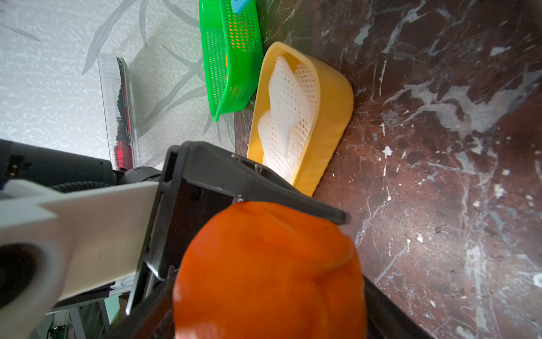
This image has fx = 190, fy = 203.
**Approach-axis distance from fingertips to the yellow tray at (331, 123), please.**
roughly 15 cm

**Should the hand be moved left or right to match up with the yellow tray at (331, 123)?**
right

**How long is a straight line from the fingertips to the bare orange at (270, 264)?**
roughly 4 cm

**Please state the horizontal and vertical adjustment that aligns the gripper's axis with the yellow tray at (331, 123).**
right by 7 cm, up by 4 cm

